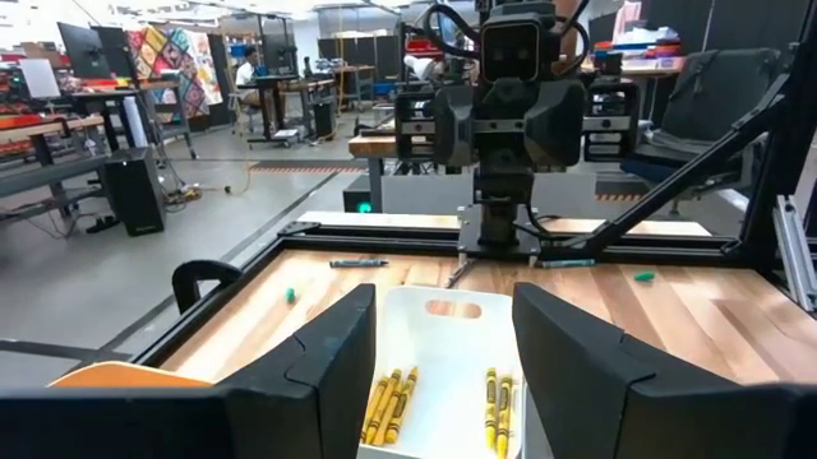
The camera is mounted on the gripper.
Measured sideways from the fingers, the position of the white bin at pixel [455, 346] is 3.5 centimeters right.
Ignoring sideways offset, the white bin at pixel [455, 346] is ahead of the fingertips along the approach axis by 27.5 centimeters.
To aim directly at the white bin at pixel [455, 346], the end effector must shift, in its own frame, down.
